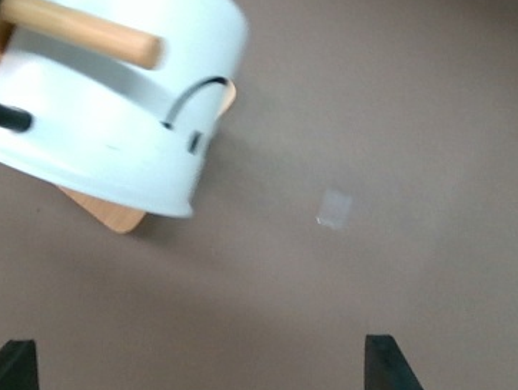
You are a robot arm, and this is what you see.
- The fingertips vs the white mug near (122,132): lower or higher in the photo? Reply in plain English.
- The fingertips are lower in the photo.
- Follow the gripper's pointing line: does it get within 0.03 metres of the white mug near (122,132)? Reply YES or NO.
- NO.
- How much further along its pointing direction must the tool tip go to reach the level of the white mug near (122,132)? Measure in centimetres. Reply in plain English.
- Along the tool axis, the white mug near (122,132) sits beyond the tool tip by 3.2 centimetres.
